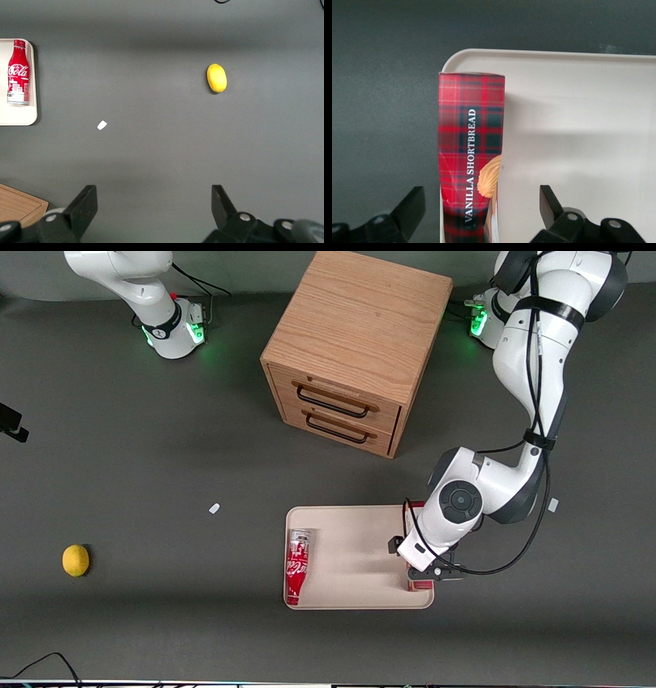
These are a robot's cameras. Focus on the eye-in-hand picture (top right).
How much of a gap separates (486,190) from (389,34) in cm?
20.0

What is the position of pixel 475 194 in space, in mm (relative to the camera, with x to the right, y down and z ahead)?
(-12, 43, 119)

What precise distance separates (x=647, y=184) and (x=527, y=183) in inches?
5.82

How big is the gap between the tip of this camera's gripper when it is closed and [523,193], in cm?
8.3

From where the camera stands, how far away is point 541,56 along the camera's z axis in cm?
21.9

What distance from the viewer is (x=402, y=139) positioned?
0.718ft

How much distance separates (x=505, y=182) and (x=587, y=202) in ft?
0.33

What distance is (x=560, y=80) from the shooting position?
0.735 feet

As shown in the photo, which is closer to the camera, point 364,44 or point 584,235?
point 584,235

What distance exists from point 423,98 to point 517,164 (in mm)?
130

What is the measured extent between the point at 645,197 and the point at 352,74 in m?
0.37

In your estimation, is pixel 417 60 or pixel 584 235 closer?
pixel 584 235

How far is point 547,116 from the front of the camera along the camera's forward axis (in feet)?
0.74

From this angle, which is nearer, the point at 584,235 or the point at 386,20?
the point at 584,235

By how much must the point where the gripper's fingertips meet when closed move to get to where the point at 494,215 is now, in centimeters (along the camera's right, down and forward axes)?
(1.1, 0.8, -3.5)

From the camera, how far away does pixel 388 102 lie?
0.22 meters

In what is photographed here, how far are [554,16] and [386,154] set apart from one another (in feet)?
0.81

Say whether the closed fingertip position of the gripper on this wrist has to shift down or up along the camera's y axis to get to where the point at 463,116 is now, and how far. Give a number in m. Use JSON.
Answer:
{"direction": "up", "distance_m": 0.057}

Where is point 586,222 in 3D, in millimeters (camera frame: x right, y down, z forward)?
(48, 52, 103)

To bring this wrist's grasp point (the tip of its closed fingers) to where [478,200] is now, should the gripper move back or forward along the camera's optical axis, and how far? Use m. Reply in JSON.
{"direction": "back", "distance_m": 0.044}

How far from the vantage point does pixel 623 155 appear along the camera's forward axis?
0.23 meters

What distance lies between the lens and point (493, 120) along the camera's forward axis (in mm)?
119

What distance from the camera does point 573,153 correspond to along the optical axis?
22.9 centimetres

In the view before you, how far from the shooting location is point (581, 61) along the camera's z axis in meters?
0.22

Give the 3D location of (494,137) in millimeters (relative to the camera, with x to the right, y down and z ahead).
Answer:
(-1, 8, 119)
